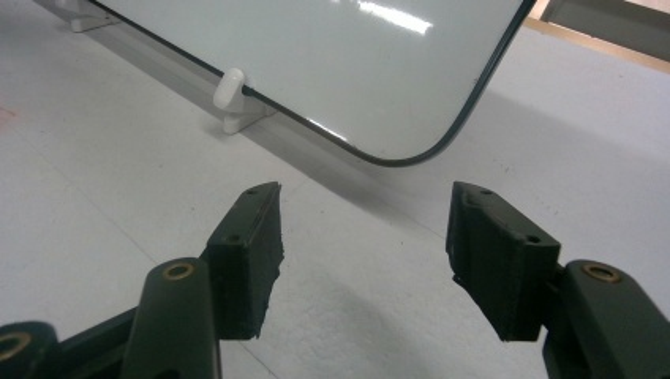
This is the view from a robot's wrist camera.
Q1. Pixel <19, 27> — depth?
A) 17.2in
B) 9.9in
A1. B) 9.9in

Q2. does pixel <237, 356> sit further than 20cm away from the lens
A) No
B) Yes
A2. A) No

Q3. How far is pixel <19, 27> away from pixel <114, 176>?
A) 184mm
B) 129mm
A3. A) 184mm

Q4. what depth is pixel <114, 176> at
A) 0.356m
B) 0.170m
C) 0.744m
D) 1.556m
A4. B) 0.170m

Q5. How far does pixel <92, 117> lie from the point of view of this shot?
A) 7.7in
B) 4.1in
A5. A) 7.7in

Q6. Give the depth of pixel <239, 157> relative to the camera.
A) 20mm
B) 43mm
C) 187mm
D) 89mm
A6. C) 187mm

